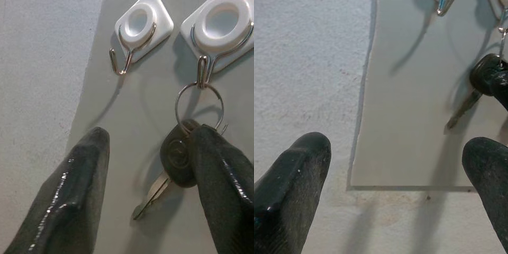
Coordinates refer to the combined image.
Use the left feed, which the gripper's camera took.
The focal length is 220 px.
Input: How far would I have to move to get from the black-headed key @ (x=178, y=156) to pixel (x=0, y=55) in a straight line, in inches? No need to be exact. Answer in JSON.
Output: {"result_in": 12}
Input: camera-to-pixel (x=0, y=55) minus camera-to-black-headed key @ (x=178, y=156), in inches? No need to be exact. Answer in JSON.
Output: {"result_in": 7}
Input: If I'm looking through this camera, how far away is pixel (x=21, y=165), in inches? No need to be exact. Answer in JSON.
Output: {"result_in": 10}
